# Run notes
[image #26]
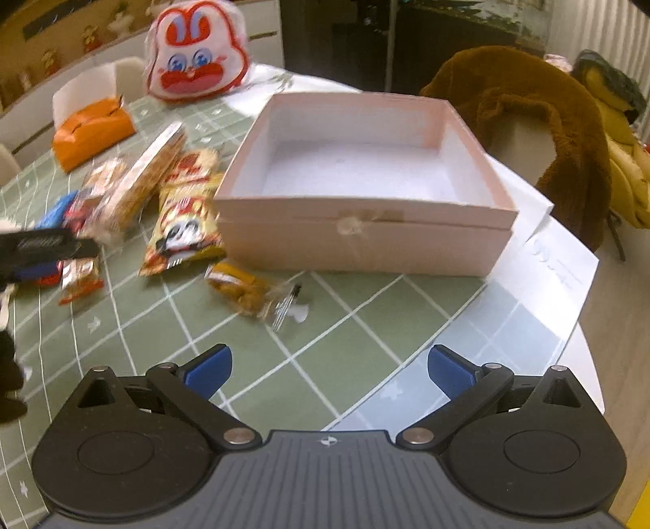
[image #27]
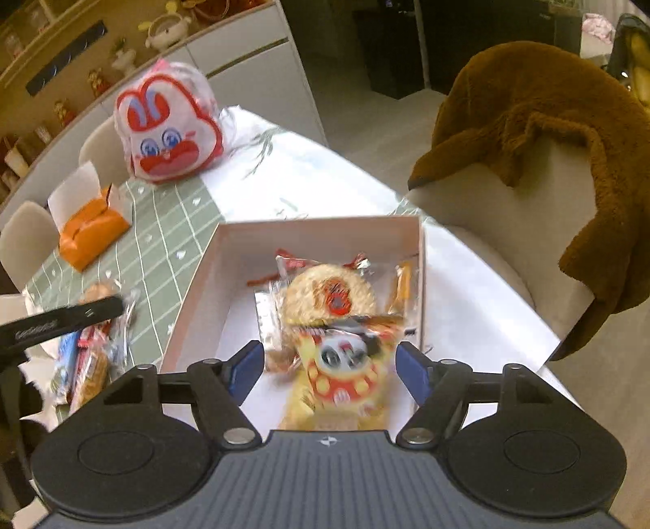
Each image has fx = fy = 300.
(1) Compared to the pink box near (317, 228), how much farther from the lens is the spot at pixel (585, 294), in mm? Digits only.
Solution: 95
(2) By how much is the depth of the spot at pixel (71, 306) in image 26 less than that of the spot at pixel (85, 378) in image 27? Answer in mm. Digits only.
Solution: 64
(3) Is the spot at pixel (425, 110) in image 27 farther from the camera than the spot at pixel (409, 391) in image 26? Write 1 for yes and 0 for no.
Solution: 1
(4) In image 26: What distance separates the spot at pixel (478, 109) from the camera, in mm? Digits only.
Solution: 521
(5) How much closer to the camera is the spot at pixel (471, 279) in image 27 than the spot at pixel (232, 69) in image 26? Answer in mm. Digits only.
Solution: 180
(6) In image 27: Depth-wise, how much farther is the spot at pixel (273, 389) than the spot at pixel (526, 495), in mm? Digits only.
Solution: 216
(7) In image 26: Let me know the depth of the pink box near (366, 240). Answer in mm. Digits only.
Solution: 194
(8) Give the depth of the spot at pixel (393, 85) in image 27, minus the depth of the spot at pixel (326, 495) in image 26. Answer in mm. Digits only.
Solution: 1809
